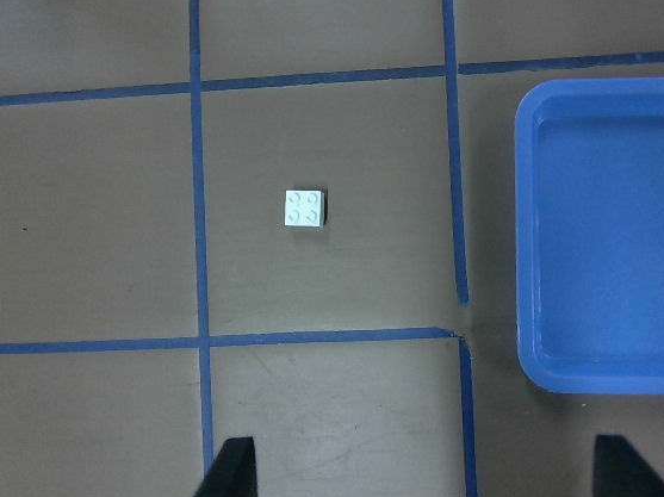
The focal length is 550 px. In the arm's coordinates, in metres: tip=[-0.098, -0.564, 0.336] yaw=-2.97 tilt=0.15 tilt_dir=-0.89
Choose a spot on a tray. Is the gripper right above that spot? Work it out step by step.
Tray: at (639, 171)
Spot straight below the gripper: (426, 314)
Gap right in the image ≈ 0.192 m
Gap up in the image ≈ 0.127 m
Image right, in the arm's axes = (cos(yaw), sin(yaw)) = (cos(-2.97), sin(-2.97)) = (-0.985, -0.171)
Image up, in the arm's axes = (-sin(yaw), cos(yaw)) = (0.171, -0.985)
Move = gap right * image right + gap up * image up = 0.192 * (-0.985, -0.171) + 0.127 * (0.171, -0.985) = (-0.167, -0.158) m
New position = tip + move = (-0.098, -0.564) + (-0.167, -0.158) = (-0.265, -0.722) m
Length of the move = sqrt((-0.167)^2 + (-0.158)^2) = 0.230 m
Lined up (within 0.02 m)? 0.230 >= 0.02, so no
